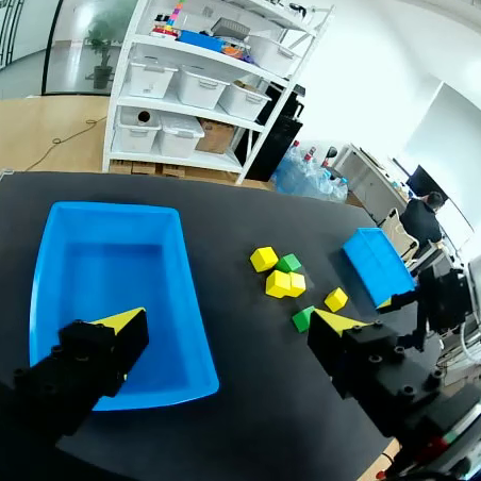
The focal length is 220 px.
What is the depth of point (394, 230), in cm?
159.1
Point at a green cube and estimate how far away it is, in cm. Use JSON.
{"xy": [288, 263], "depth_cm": 37.7}
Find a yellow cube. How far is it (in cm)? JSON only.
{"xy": [263, 258], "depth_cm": 36.4}
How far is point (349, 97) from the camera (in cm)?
199.7
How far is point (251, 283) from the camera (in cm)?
35.5
